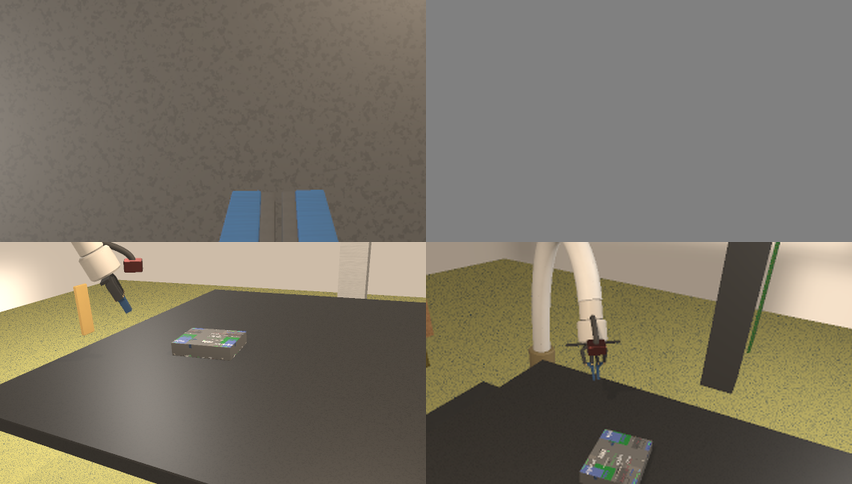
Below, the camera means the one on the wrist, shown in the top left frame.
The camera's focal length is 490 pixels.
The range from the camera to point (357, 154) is 201 mm.
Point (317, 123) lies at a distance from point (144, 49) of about 80 mm.
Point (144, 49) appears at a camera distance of 216 mm.
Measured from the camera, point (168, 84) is 215 mm away.
